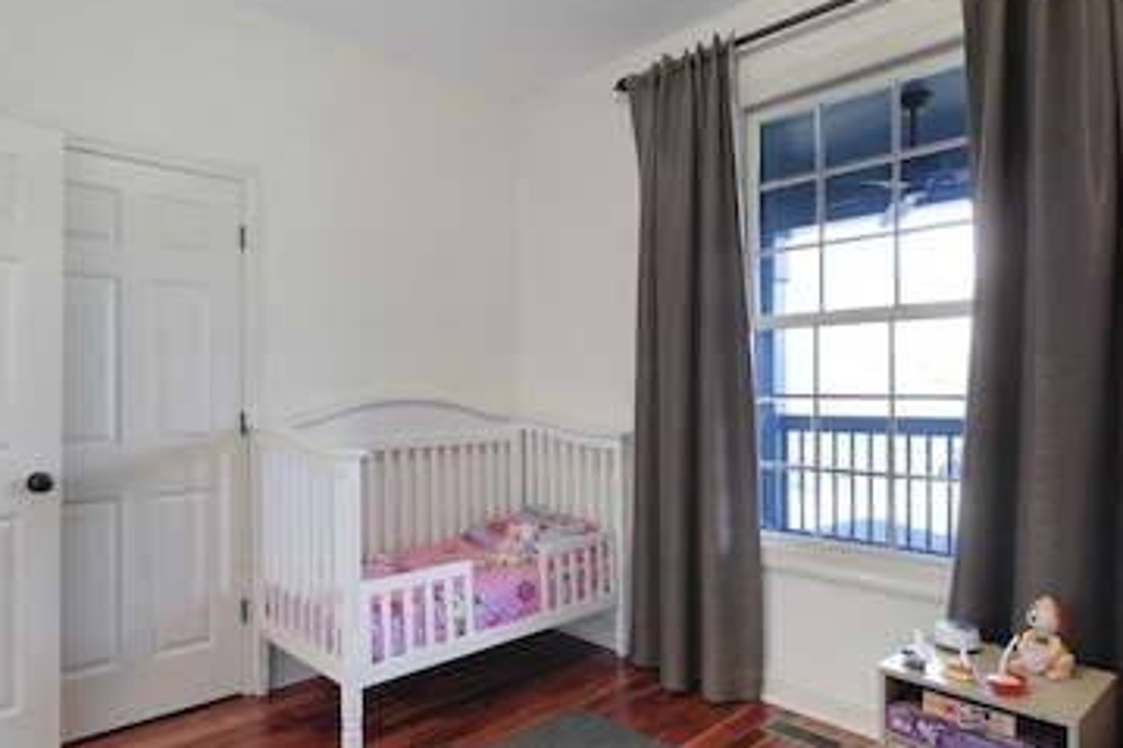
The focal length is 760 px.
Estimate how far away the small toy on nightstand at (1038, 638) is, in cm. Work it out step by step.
Edge pixels: (1048, 594), (1048, 680)
True size ≈ 20.0 cm
Size in pixels = 680 − 594 = 86 px
Distance from the camera = focal length × true size ÷ size in pixels = 760 × 20.0 ÷ 86 = 176.7 cm
